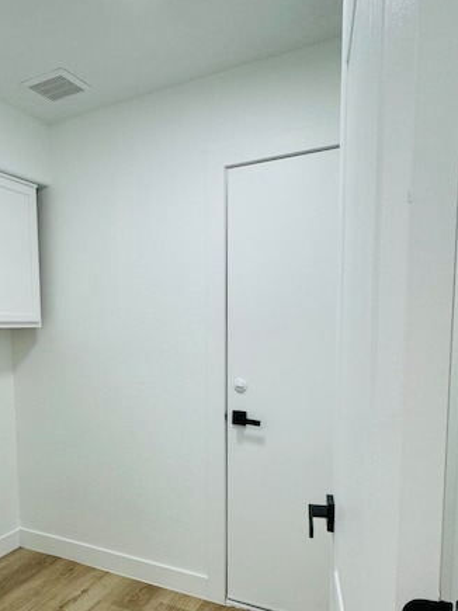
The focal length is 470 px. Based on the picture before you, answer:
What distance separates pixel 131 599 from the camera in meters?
2.18

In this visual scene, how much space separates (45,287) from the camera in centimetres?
269

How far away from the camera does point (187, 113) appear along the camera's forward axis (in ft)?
7.96

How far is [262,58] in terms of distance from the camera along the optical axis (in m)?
2.31

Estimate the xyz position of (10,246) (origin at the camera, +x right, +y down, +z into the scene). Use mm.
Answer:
(-1186, -306, 2448)

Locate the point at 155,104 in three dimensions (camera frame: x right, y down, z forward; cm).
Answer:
(-40, -96, 249)

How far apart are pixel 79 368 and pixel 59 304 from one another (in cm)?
40

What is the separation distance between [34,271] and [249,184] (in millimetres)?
1265

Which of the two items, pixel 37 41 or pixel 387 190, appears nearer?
pixel 387 190

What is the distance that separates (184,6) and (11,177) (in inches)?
48.2

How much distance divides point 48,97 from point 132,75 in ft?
1.53

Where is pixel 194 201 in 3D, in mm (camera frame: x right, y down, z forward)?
(-193, -473, 2379)

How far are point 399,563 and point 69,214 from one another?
2559mm

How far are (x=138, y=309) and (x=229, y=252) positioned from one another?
1.84 feet

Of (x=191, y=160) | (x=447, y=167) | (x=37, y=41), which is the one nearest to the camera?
(x=447, y=167)

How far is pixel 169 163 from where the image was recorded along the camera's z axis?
96.1 inches

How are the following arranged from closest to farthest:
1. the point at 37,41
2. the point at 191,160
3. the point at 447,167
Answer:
1. the point at 447,167
2. the point at 37,41
3. the point at 191,160

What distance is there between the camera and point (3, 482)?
259 cm

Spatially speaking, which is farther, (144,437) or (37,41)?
(144,437)

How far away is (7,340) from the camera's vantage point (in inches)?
108

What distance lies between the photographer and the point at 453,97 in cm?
47

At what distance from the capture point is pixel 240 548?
7.22 feet
